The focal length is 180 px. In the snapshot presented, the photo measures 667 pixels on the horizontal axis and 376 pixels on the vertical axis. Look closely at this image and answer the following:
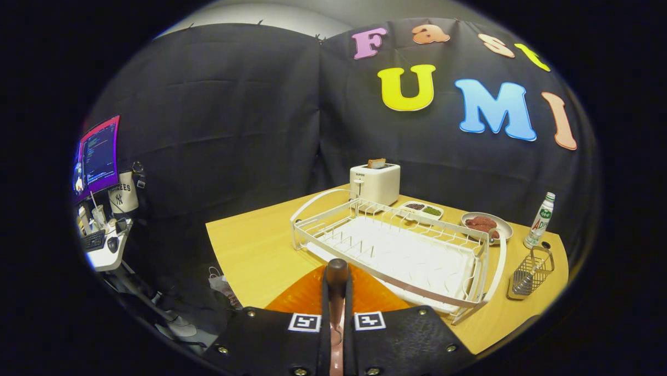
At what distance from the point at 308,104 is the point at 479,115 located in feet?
3.106

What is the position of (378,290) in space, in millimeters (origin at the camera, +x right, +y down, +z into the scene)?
(29, 74, 95)

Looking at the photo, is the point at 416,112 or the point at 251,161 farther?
the point at 251,161

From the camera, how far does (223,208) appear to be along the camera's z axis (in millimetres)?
808

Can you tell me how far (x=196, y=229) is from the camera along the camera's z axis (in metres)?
0.706

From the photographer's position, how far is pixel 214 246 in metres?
0.342

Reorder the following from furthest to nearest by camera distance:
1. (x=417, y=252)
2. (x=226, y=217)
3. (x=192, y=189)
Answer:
(x=226, y=217)
(x=192, y=189)
(x=417, y=252)

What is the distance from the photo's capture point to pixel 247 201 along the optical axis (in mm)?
898

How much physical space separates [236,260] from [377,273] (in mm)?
280

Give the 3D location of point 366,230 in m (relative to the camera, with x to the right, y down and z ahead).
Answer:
(0.088, 0.130, 0.470)

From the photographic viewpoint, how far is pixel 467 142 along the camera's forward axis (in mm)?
568

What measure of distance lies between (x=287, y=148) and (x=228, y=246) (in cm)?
77.0

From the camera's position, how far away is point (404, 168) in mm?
814

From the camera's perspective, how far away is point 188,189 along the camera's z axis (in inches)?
25.91

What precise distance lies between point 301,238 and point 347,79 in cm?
107.0

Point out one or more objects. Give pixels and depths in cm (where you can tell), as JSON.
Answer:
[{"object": "table", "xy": [256, 248], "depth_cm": 35.9}, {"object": "monitor", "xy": [97, 159]}, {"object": "toaster", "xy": [375, 183], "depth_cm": 57.4}, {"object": "bottle", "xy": [540, 220]}, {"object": "wire basket", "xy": [530, 272]}]

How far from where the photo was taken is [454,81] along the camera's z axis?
522 millimetres

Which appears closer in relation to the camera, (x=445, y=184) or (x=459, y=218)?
(x=459, y=218)
